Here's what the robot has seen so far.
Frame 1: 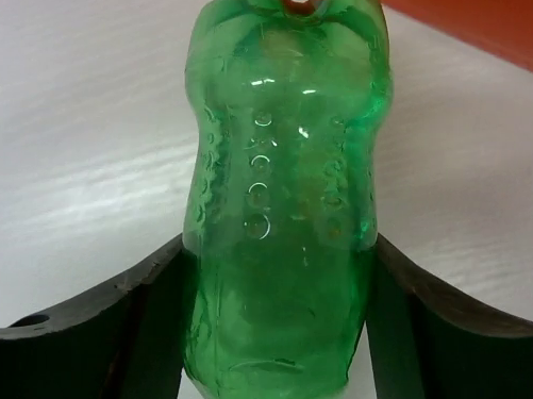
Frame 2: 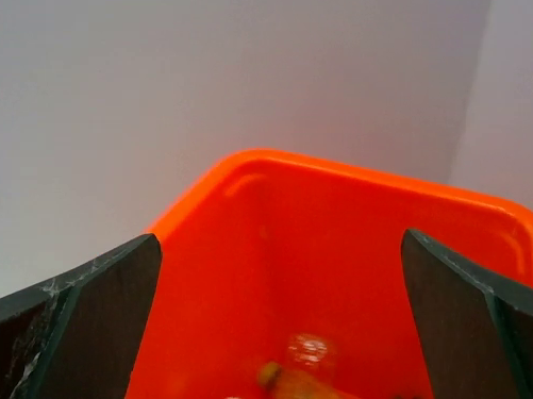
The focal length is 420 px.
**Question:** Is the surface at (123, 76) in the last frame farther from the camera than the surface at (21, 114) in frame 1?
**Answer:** yes

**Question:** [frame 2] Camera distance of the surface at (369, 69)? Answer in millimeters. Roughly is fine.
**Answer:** 421 mm

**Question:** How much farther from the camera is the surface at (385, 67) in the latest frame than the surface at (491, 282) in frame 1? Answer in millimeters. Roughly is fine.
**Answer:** 252 mm

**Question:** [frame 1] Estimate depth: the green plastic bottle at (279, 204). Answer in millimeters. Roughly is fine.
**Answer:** 108 mm

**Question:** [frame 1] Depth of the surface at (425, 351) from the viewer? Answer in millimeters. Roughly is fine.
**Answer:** 69 mm

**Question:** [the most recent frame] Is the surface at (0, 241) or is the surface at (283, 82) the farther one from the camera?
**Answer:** the surface at (0, 241)

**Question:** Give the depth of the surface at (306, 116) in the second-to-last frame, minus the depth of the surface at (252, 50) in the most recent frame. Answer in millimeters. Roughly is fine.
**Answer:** -308 mm

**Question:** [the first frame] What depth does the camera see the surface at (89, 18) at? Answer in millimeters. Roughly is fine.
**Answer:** 172 mm

